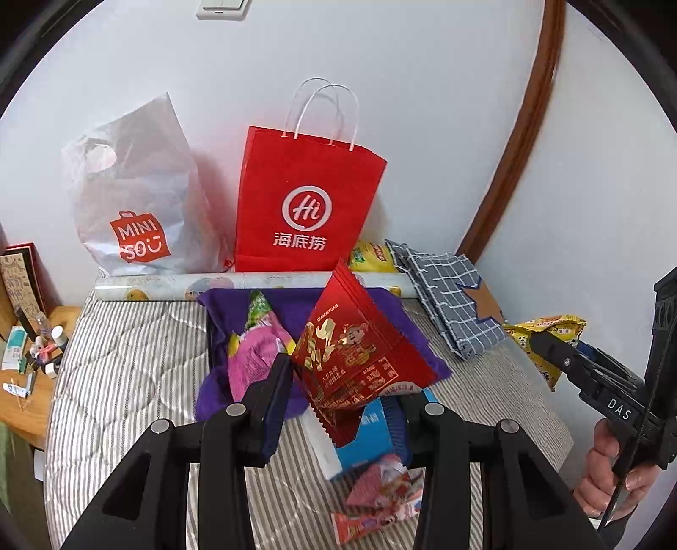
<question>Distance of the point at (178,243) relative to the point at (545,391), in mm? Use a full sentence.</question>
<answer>Going straight from the point at (545,391) to the point at (178,243) covers 829 mm.</answer>
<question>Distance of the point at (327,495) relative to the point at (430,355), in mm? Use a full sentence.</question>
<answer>Going straight from the point at (430,355) to the point at (327,495) covers 263 mm.</answer>
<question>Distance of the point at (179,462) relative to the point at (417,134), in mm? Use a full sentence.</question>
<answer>Going straight from the point at (417,134) to the point at (179,462) covers 636 mm.</answer>
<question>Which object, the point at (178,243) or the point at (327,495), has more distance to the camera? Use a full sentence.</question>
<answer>From the camera's viewpoint, the farther of the point at (178,243) and the point at (327,495) is the point at (178,243).</answer>
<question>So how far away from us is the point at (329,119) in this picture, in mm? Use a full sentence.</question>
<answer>The point at (329,119) sits 416 mm from the camera.</answer>
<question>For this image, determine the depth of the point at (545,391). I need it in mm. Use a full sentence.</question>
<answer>Measured from the camera, the point at (545,391) is 448 mm away.</answer>
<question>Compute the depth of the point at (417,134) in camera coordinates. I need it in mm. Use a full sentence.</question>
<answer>Looking through the camera, the point at (417,134) is about 482 mm away.</answer>
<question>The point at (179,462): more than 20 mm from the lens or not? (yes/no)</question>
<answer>Yes.</answer>
